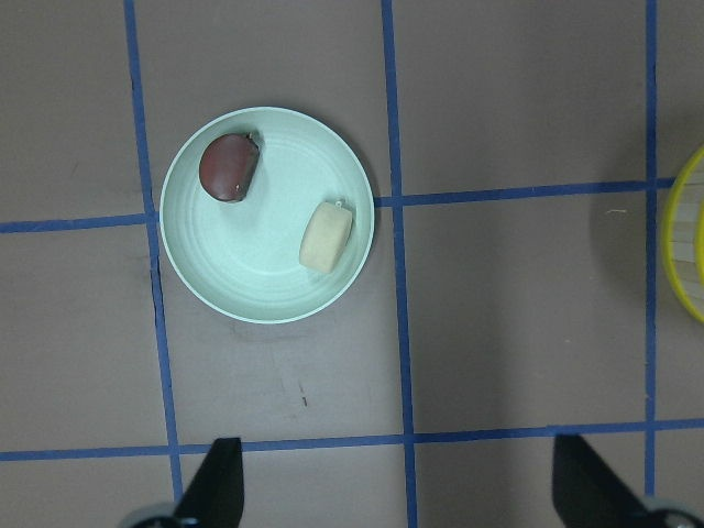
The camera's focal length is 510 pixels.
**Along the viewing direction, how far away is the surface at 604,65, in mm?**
Roughly 474mm.

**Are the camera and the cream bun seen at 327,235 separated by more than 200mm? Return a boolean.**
True

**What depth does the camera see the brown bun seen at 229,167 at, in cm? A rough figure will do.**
Roughly 45cm.

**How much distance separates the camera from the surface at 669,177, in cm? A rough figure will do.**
Roughly 48cm.

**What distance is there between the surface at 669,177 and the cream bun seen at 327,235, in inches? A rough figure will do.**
Roughly 13in.

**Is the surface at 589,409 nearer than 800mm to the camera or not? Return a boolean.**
True

